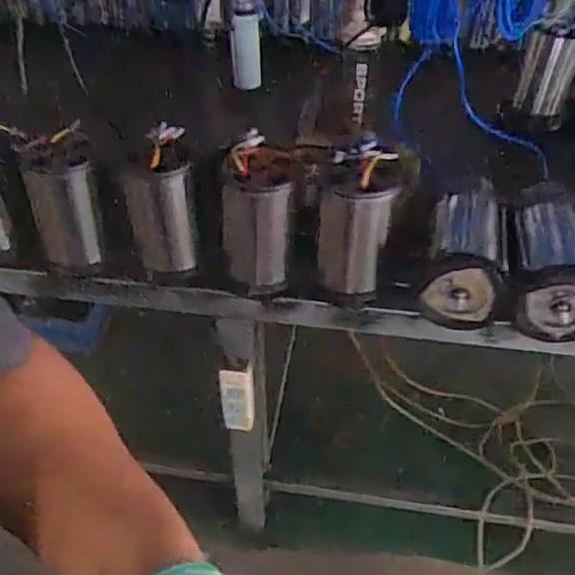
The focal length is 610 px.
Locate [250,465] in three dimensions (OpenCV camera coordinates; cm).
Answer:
(-8.5, 40.3, 138.6)

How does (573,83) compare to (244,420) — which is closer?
(244,420)

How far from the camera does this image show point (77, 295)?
40.58 inches

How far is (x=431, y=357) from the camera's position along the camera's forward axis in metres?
1.633

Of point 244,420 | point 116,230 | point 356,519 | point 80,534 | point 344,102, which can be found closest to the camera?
point 80,534

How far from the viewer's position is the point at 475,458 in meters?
1.507

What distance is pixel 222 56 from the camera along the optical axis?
1.437 meters

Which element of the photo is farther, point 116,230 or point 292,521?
point 292,521

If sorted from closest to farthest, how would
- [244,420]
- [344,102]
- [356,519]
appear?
[244,420], [344,102], [356,519]

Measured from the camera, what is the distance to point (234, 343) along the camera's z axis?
1046 mm

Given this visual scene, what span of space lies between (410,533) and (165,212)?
3.171 ft

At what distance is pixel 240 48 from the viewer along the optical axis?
136.2 centimetres

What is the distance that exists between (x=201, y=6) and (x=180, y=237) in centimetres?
40.7

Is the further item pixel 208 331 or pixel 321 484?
pixel 321 484

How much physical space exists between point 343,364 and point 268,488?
1.184 feet

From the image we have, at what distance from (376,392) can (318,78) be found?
774 millimetres

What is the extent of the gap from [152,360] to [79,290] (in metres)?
0.179

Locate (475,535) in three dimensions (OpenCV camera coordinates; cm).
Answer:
(42.1, 55.5, 136.9)

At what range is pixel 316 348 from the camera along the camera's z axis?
5.152ft

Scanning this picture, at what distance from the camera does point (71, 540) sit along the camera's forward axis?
33.7cm

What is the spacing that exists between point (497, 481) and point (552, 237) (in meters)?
0.694

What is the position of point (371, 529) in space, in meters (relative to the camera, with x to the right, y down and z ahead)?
(0.200, 0.574, 1.453)

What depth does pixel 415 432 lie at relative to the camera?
154.4 centimetres
